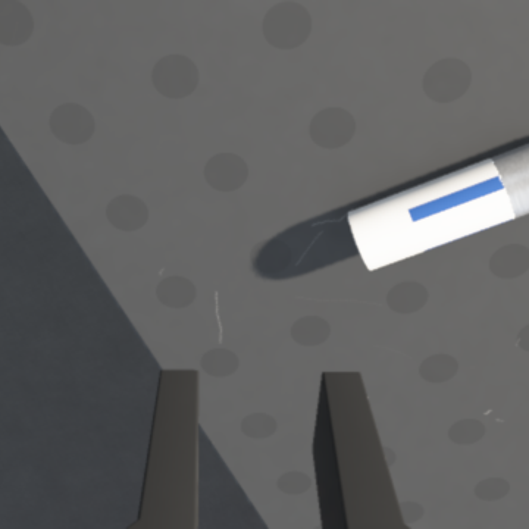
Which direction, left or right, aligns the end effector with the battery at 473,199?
right
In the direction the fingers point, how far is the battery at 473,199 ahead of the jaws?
10.6 cm
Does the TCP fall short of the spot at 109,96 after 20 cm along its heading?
no
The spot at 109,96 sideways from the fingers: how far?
3.5 cm to the left
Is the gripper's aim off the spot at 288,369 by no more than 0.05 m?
no
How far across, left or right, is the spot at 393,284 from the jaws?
5.3 cm to the right
